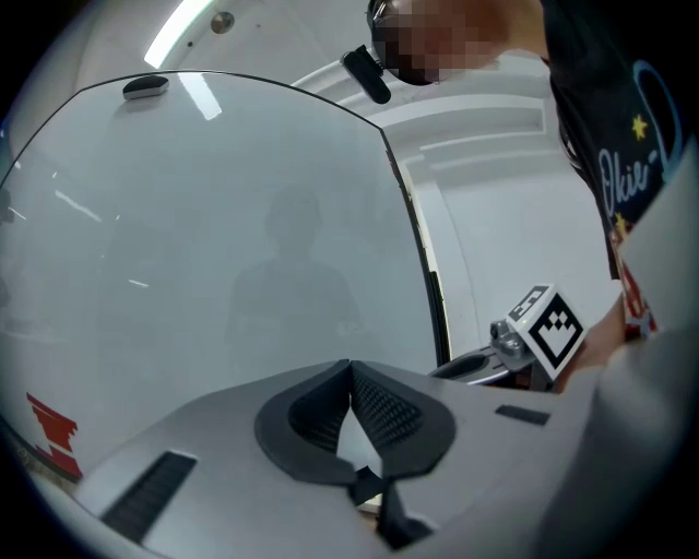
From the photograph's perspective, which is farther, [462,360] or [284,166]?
[284,166]

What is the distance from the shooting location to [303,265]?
0.683 ft

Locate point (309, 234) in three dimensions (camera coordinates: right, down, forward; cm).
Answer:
(-5.6, -6.3, 22.4)

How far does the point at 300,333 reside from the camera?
0.186 meters

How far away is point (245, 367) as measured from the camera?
0.473 feet

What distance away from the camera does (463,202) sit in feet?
1.983

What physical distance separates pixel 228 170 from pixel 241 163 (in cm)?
2.6

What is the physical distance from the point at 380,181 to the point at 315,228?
0.238 metres

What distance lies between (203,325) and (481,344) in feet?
2.474

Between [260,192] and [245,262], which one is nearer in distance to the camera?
[245,262]

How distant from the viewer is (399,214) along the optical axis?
35.7 cm

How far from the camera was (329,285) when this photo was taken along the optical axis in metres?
0.221

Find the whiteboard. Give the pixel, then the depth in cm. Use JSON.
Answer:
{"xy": [217, 218], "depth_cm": 16.3}

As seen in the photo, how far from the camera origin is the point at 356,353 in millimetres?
216

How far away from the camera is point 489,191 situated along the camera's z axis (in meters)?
0.567

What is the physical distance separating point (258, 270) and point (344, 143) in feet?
1.199

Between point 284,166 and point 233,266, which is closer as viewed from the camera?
point 233,266

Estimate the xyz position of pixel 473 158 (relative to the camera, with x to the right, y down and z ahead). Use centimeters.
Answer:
(63.6, -61.7, 60.9)
